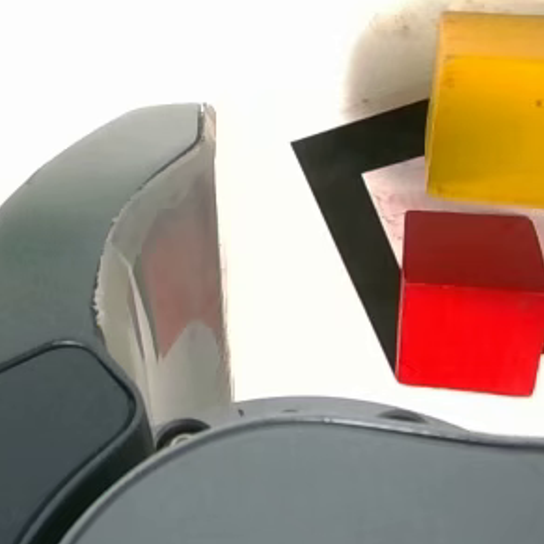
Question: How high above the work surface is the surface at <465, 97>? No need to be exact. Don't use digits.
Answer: thirty-eight millimetres

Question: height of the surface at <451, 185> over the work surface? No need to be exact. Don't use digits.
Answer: thirty-eight millimetres

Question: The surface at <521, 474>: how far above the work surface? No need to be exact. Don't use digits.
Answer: one hundred seventy-six millimetres

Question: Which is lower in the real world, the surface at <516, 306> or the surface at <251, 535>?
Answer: the surface at <516, 306>

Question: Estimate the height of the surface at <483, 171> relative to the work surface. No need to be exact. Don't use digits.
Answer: thirty-eight millimetres

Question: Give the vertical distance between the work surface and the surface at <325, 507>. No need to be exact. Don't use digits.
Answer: one hundred eighty-one millimetres

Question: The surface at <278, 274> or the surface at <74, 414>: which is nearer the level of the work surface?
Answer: the surface at <278, 274>

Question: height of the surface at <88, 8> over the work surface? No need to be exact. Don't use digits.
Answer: zero millimetres

